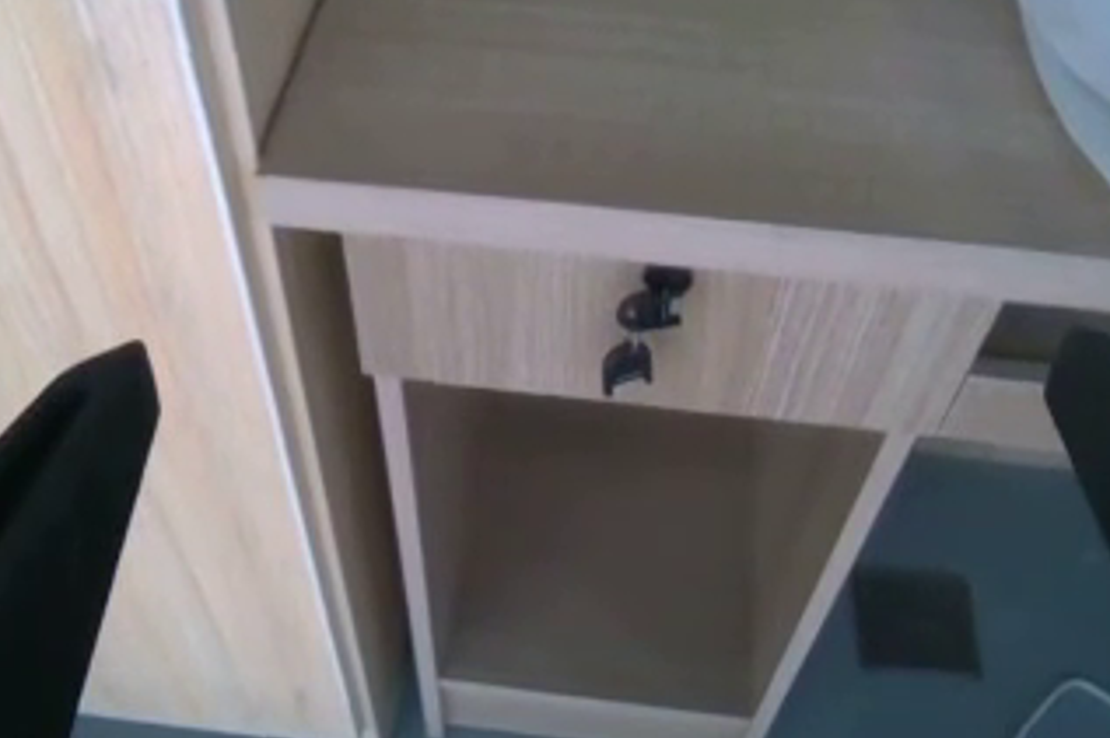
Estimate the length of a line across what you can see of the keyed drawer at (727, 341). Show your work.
Actual span ≈ 27.4 cm
Opposite edges: (356, 303), (969, 367)
Span in the image = sqrt((969 - 356)^2 + (367 - 303)^2) = 616 px
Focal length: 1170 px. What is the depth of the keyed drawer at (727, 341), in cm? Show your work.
Depth = focal length * actual span / span in the image = 1170 * 27.4 / 616 = 52.0 cm
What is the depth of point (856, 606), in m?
1.085
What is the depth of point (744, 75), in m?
0.500
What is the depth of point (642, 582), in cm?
95.9
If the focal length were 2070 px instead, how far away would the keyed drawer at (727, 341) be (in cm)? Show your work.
Depth = focal length * actual span / span in the image = 2070 * 27.4 / 616 = 92.1 cm
